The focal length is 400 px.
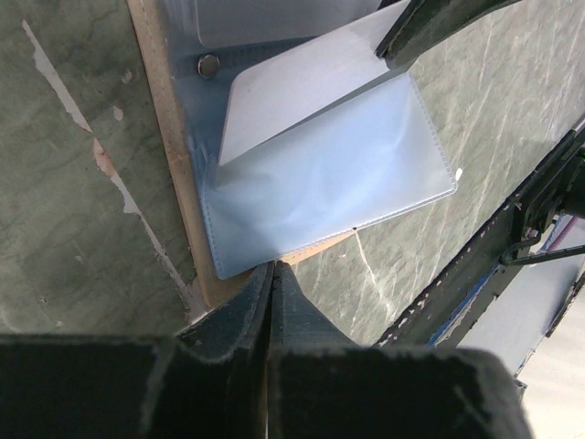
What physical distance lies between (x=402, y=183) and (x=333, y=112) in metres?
0.042

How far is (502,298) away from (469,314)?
9.6cm

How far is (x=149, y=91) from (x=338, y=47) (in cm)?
5.1

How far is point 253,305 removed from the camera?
0.097m

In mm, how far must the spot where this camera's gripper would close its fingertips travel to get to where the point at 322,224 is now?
24

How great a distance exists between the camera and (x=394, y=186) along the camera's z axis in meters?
0.157

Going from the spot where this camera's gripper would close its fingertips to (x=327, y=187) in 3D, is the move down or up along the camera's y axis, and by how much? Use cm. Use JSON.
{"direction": "up", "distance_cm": 3.0}

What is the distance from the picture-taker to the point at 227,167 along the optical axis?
0.122 m

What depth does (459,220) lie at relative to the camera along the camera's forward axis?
0.881 ft

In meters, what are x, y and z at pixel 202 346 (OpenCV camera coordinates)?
(-0.016, 0.023, 0.072)

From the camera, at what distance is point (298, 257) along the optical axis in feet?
0.540

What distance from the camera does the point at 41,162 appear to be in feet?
0.296

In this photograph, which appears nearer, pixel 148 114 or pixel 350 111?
pixel 148 114

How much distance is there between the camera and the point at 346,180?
0.489 feet

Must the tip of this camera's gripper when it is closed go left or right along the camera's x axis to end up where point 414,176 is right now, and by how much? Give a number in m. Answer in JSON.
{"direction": "right", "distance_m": 0.055}

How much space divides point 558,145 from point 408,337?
0.797 feet

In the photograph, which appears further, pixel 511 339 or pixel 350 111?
pixel 511 339

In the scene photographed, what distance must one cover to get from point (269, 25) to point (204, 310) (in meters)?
0.097

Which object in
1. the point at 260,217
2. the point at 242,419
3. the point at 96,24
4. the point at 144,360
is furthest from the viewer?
the point at 260,217

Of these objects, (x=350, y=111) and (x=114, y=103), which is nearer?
(x=114, y=103)

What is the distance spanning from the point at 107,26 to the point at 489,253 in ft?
1.093

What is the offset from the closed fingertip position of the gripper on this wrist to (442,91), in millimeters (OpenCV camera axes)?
(81, -81, 45)

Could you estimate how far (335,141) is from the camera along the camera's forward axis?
0.142 metres

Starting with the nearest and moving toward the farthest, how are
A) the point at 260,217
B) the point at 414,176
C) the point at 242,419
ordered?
the point at 242,419 < the point at 260,217 < the point at 414,176

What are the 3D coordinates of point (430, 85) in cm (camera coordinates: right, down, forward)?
(6.5, -6.3, 18.5)

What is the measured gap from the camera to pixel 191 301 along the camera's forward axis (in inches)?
5.35

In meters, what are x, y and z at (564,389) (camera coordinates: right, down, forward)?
(0.859, 0.536, 1.233)
